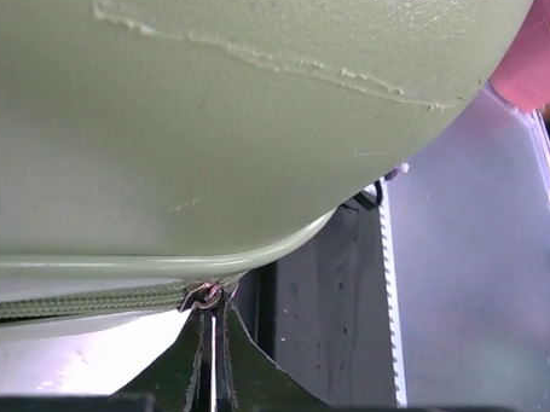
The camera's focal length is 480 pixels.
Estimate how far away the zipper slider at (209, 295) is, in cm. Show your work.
Actual span ~ 1.1 cm
Edge pixels: (186, 297), (223, 295)
Span in the image = sqrt((223 - 186)**2 + (297 - 295)**2) = 37 px
Depth = focal length * actual span / span in the image = 480 * 1.1 / 37 = 14.3 cm
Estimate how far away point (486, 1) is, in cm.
8.1
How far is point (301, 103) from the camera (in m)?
0.087
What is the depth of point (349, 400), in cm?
32.1
